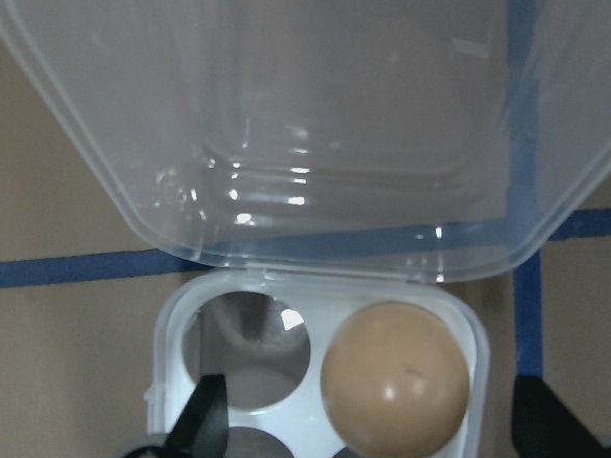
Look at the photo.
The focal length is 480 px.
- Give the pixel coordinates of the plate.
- This photo doesn't show any plate.
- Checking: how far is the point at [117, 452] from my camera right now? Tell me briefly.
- The distance from the camera to the point at [117, 452] is 194 mm.
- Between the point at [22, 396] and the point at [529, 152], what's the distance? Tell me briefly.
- The point at [529, 152] lies at a distance from the point at [22, 396] of about 213 mm.
